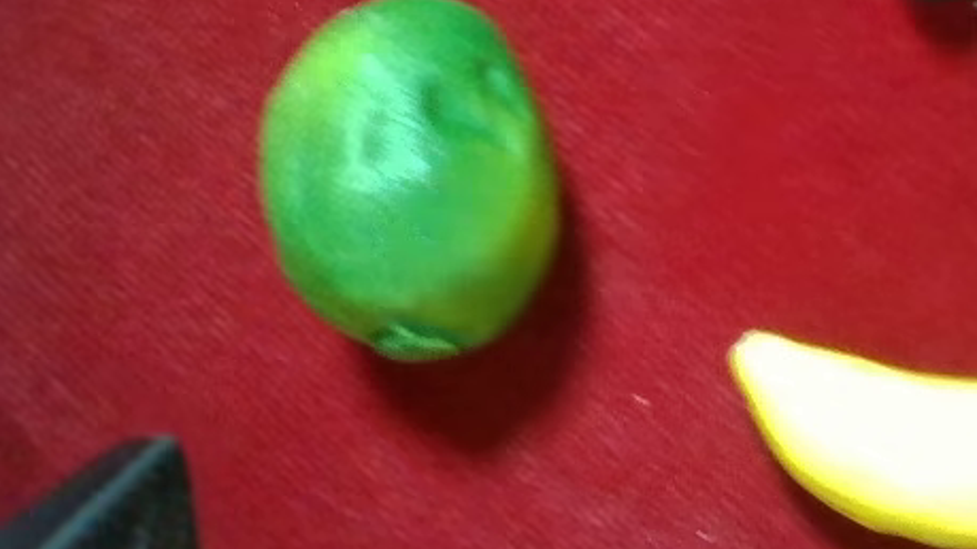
- Find the distance between the lime seen at column 409, row 173 and the camera.
Options: 260 mm | 530 mm
- 260 mm
- Teleop here, how wide is the lime seen at column 409, row 173 so I can set the jaws?
Options: 29 mm | 61 mm
- 61 mm
